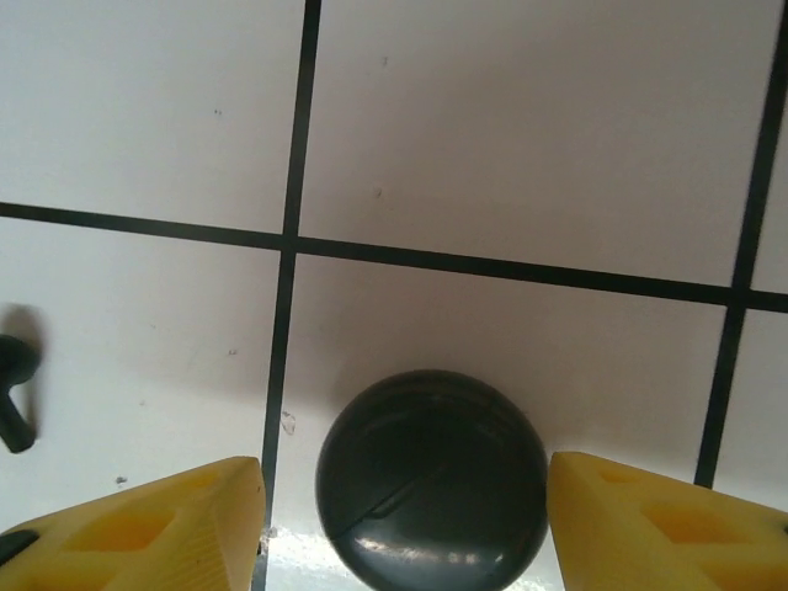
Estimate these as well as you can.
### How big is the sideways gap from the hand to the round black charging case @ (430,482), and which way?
Right: 0.5cm.

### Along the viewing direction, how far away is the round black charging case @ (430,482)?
About 9.9cm.

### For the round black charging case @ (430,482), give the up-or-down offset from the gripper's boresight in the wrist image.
Down: 0.5cm.

